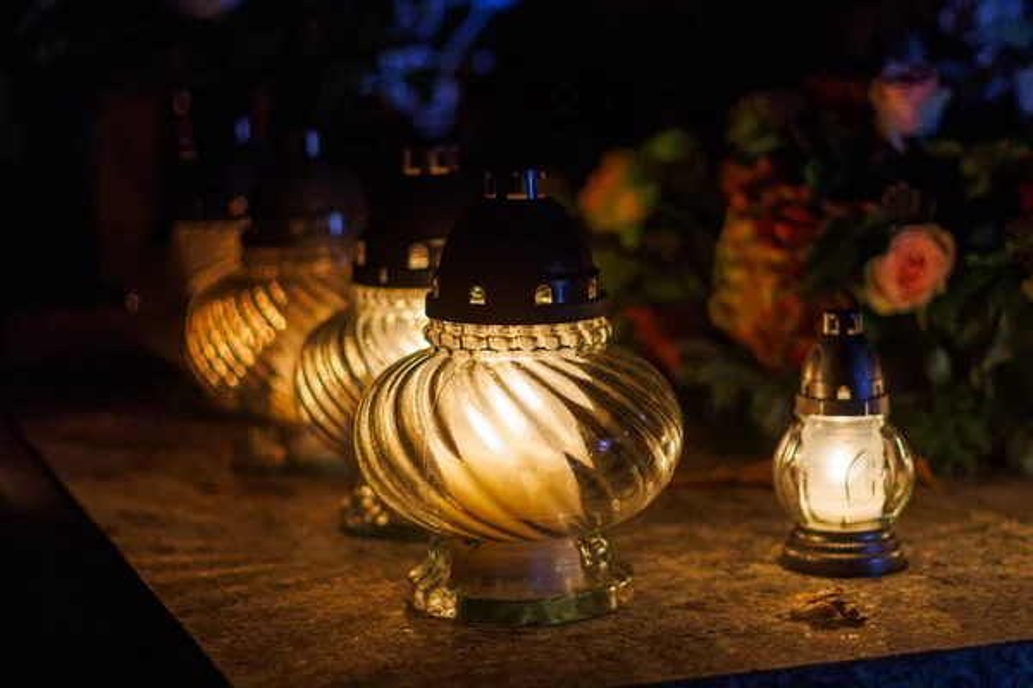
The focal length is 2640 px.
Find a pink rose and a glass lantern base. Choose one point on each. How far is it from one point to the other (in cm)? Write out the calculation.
Pink rose: pixel (909, 270), depth ≈ 167.4 cm
Glass lantern base: pixel (520, 582), depth ≈ 140.9 cm
Offset across the image ≈ 30.2 cm
Depth offset = 167.4 − 140.9 = 26.5 cm
Straight-line distance = √(offset across the image² + depth offset²) = √(30.2² + 26.5²) = 40.2 cm
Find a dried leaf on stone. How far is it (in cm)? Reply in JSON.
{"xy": [827, 609], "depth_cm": 140.4}
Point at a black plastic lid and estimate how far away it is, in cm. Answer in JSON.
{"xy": [515, 260], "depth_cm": 135.8}
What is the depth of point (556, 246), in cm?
136.8
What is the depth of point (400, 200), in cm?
156.2
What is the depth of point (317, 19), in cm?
211.8
